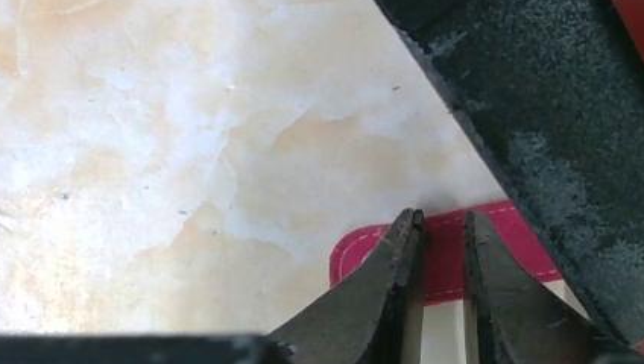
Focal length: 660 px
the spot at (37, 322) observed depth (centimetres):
15.8
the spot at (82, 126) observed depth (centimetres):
15.9
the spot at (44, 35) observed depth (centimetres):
16.0
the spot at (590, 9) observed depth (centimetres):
6.6
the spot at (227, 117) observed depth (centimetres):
15.7
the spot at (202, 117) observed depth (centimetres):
15.8
